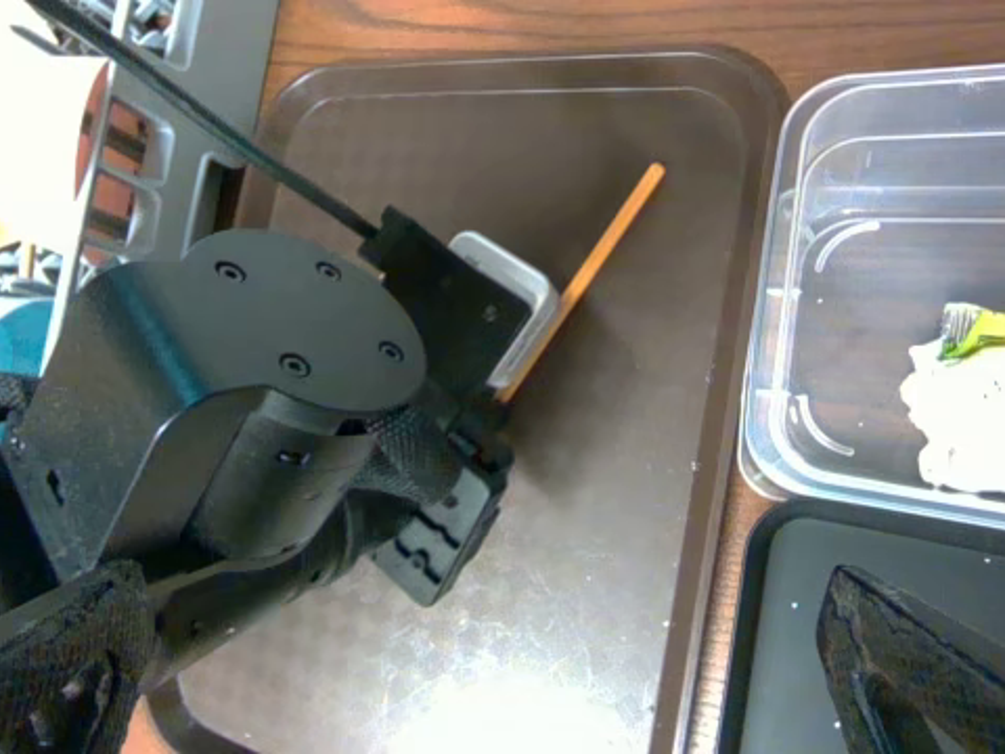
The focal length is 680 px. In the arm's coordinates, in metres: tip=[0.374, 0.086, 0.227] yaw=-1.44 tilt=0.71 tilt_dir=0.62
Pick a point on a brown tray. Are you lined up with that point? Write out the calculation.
Brown tray: at (503, 145)
Going straight down, the gripper lands at: (670, 538)
Error right in the image ≈ -0.077 m
Error up in the image ≈ 0.204 m
Image right, in the arm's axes = (cos(yaw), sin(yaw)) = (cos(-1.44), sin(-1.44)) = (0.130, -0.991)
Image up, in the arm's axes = (-sin(yaw), cos(yaw)) = (0.991, 0.130)
Move = error right × image right + error up × image up = -0.077 × (0.130, -0.991) + 0.204 × (0.991, 0.130) = (0.192, 0.103) m
New position = tip + move = (0.374, 0.086) + (0.192, 0.103) = (0.566, 0.189) m
Length of the move = √(0.192² + 0.103²) = 0.218 m
Lined up (within 0.02 m)? 0.218 ≥ 0.02, so no
